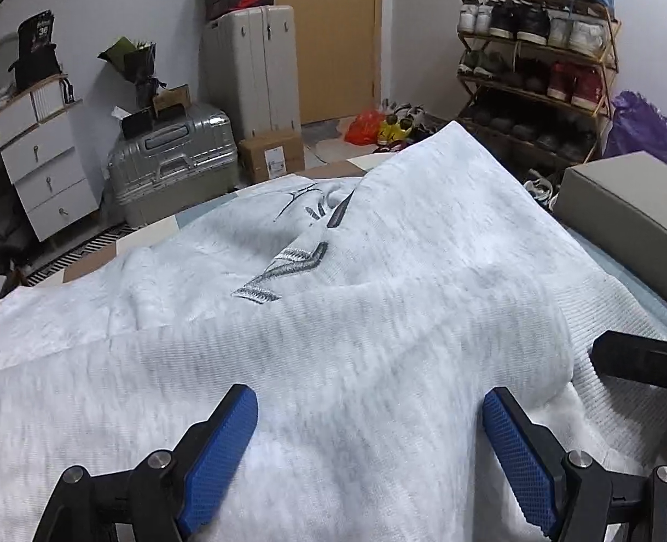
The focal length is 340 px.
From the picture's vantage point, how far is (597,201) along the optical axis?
0.22m

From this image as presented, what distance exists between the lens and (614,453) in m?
0.10

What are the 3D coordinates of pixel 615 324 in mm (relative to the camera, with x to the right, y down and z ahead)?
(147, 25, 129)

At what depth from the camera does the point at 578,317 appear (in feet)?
0.44

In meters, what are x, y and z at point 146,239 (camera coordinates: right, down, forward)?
(-0.191, -0.035, 0.305)

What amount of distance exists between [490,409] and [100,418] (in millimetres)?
161

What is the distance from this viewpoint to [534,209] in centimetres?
19.8

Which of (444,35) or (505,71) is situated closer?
(505,71)

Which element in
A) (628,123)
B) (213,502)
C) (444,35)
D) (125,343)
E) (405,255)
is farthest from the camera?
(444,35)

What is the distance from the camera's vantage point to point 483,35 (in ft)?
3.26

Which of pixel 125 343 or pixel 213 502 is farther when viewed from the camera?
pixel 125 343

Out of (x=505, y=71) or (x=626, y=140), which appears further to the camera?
(x=505, y=71)

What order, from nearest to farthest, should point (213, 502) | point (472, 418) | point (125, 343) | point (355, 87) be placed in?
point (213, 502), point (472, 418), point (125, 343), point (355, 87)

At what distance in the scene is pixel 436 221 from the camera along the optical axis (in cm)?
19.1

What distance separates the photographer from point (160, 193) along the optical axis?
1095 millimetres

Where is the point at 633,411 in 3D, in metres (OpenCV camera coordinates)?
(0.142, 0.064, 0.102)

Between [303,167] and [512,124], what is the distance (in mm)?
893

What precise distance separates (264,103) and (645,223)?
1.44 meters

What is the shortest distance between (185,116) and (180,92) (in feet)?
0.93

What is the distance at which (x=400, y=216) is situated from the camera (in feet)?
0.62

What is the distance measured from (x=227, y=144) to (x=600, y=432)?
1296mm

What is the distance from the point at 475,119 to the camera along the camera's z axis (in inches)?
50.89

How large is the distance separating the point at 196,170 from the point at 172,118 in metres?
0.28
